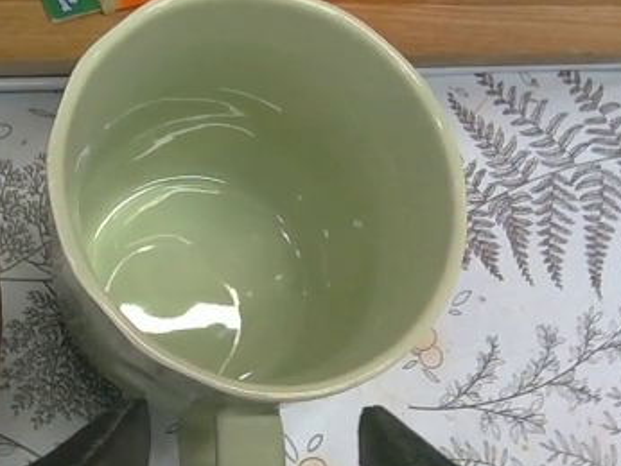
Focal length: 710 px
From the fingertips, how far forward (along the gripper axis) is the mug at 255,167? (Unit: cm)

Approx. 8.9 centimetres.

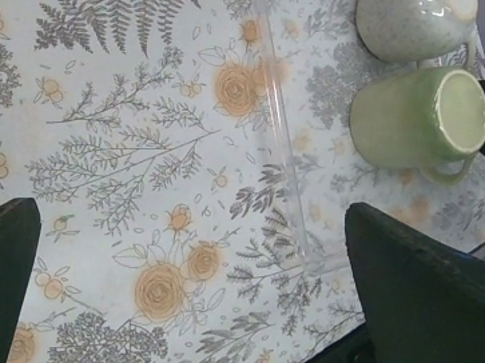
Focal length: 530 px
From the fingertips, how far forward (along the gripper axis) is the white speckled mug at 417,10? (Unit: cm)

Approx. 29.9 centimetres.

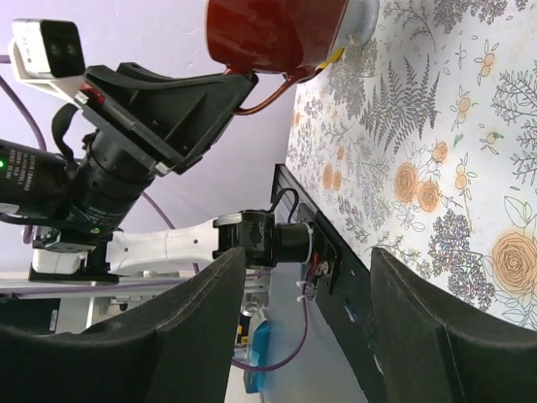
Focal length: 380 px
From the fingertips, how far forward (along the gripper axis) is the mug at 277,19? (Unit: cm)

Approx. 16.7 centimetres.

